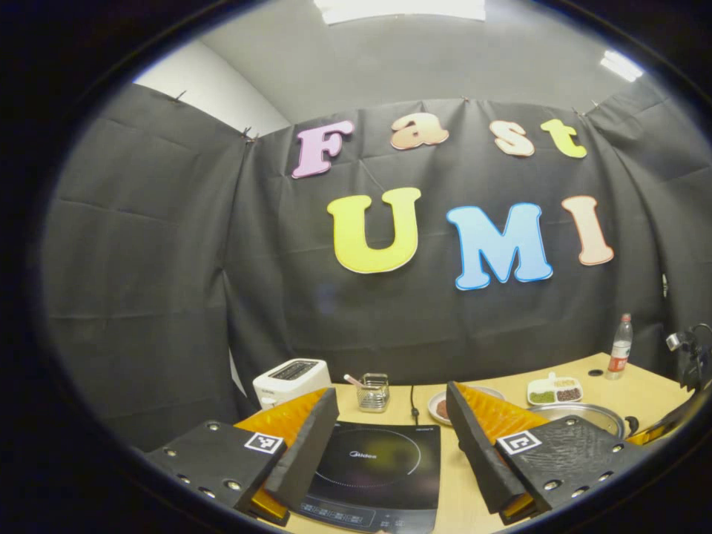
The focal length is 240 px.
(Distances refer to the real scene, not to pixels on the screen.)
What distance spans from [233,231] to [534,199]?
130.5cm

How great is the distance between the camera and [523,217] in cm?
68.9

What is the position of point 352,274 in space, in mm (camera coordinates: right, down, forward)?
(-13, 32, 851)

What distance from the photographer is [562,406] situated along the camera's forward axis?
0.279 metres

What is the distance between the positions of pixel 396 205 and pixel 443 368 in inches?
27.61

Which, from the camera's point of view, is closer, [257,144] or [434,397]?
[434,397]

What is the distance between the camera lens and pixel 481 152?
2.541ft

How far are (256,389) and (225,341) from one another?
1.625 ft

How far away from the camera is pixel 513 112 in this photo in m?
0.762

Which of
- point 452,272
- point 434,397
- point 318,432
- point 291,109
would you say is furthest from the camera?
point 291,109

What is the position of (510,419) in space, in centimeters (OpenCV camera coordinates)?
(7.2, 8.7, 7.5)

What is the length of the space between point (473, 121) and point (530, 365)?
4.041 feet

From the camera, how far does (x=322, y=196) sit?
0.940 m

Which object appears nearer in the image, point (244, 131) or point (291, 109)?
point (244, 131)

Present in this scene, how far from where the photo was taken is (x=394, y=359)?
0.788m

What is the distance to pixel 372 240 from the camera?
853 millimetres

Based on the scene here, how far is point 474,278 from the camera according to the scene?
73.2cm

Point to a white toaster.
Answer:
(289, 378)
